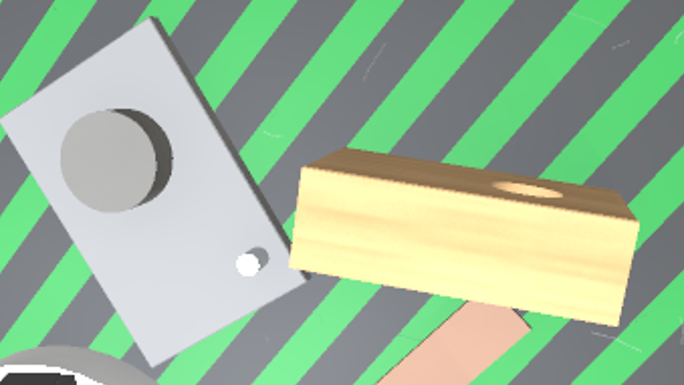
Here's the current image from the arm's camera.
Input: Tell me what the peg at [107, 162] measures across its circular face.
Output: 0.034 m
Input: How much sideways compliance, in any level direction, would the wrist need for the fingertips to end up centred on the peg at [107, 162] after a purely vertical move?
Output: 0.130 m
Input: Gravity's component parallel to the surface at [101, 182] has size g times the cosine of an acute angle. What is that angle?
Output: 90°
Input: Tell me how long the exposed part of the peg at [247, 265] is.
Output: 0.013 m
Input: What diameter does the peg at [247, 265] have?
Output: 0.008 m
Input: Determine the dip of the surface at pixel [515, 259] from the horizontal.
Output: 0°
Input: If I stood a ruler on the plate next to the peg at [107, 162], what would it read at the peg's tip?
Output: 0.016 m
